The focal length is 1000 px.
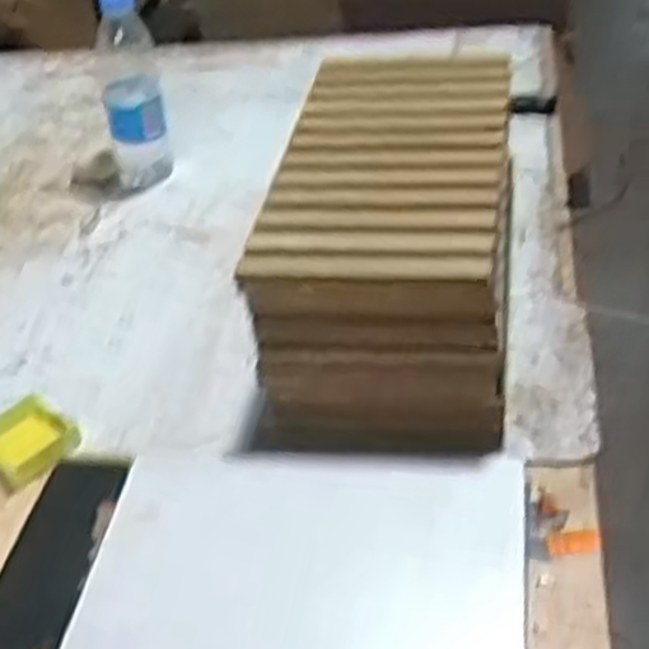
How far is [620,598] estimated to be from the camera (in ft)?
5.125

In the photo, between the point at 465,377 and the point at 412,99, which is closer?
the point at 465,377

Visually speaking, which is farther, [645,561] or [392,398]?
[645,561]

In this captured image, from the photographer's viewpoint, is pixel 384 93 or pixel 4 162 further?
pixel 4 162

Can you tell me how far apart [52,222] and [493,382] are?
56.4 cm

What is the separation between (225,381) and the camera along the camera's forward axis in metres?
0.849

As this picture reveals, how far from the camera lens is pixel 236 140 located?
49.49 inches

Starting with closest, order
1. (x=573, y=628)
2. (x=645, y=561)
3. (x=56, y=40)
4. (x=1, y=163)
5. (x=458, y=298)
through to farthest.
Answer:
1. (x=573, y=628)
2. (x=458, y=298)
3. (x=1, y=163)
4. (x=645, y=561)
5. (x=56, y=40)

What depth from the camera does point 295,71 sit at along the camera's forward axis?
52.35 inches

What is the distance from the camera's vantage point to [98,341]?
0.922m

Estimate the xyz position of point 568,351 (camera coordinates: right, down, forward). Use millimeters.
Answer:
(206, 23, 842)

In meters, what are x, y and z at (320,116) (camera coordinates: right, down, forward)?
(-0.004, -0.185, 0.902)

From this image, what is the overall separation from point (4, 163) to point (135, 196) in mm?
203

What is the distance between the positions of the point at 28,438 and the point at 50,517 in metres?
0.095

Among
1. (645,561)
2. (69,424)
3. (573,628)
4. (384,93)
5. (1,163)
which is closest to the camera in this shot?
(573,628)

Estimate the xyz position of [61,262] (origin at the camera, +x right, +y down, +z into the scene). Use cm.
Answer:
(-26.6, -6.2, 102.0)

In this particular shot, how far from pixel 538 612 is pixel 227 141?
78.5 centimetres

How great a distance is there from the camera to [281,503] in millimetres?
726

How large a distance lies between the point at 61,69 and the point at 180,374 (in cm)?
67.7

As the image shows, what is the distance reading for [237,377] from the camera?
0.845 metres

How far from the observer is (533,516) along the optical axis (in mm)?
707

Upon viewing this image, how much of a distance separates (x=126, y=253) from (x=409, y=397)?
1.263 ft

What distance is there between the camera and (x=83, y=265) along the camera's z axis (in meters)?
0.999
